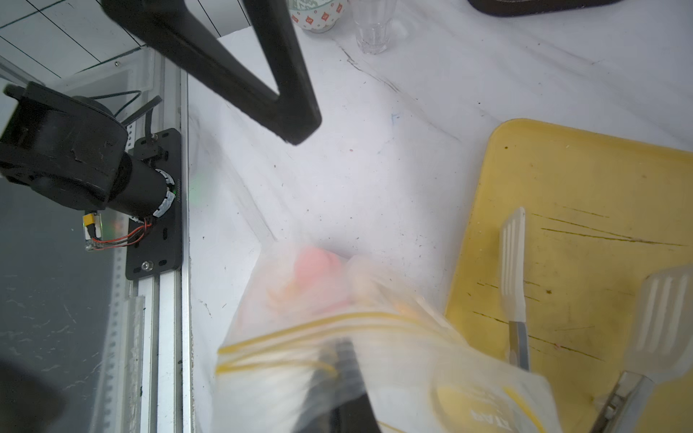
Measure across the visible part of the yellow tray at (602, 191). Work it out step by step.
True size ≈ 23.5 cm
Edges: (545, 376), (607, 136)
Size in pixels = sqrt((607 - 545)^2 + (376 - 136)^2) = 248 px
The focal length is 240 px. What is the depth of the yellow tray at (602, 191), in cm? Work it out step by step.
Distance from the camera = focal length * true size / size in pixels = 240 * 23.5 / 248 = 22.7 cm
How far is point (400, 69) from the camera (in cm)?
33.0
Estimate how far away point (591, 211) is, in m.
0.240
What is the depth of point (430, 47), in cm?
33.2
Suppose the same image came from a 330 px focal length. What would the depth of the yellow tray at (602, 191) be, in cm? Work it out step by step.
Distance from the camera = focal length * true size / size in pixels = 330 * 23.5 / 248 = 31.3 cm
